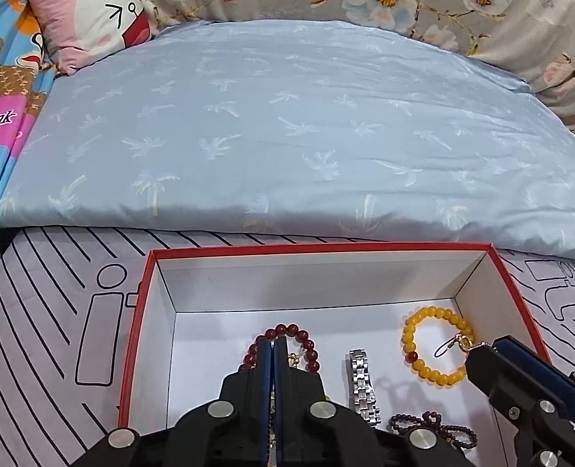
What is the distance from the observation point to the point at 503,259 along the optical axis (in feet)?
0.900

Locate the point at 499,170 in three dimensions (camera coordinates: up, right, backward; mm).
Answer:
(87, 274, -347)

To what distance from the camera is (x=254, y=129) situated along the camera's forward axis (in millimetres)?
335

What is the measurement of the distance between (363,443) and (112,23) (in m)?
0.863

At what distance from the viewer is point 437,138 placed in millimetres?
375

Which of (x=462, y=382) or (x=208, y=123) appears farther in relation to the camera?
(x=208, y=123)

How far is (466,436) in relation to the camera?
0.154 meters

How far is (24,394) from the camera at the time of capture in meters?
0.146

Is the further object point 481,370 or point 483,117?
point 483,117

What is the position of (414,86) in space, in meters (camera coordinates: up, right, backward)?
(0.287, 0.245, -0.540)

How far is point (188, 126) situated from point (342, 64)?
0.385 metres

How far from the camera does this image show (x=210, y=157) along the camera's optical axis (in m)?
0.289

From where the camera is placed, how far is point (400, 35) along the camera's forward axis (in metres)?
0.817

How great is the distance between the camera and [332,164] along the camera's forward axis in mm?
297

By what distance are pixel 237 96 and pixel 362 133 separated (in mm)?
171

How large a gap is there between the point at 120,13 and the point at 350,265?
0.816 meters

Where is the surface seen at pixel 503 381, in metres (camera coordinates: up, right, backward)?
(-0.055, 0.087, -0.096)

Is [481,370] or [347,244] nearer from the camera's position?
[481,370]

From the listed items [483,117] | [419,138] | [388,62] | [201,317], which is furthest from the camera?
[388,62]

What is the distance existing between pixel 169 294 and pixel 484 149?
0.436 metres

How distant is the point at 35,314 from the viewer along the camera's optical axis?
0.192 meters

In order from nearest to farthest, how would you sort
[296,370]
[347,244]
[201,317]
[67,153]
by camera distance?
[296,370] < [347,244] < [201,317] < [67,153]

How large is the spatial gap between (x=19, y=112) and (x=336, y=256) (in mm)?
454
